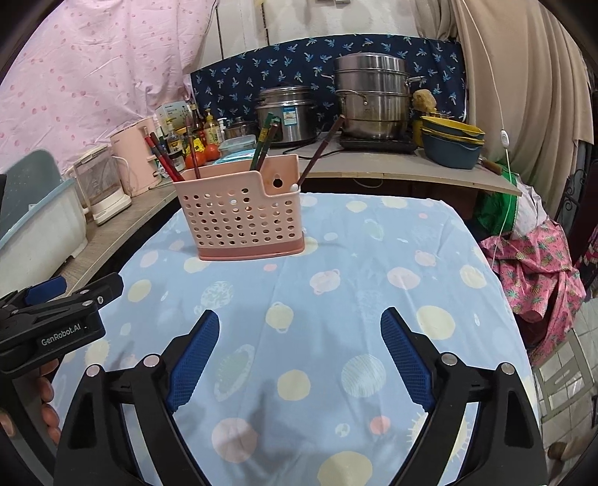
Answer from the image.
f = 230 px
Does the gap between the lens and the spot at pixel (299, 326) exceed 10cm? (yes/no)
yes
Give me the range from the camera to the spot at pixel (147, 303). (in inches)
roughly 11.9in
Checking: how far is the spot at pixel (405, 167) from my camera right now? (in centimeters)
roughly 60.3cm
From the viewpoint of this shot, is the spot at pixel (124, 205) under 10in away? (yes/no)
no
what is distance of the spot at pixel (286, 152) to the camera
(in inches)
roughly 31.8in
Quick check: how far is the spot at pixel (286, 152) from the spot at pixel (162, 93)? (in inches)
roughly 31.3in
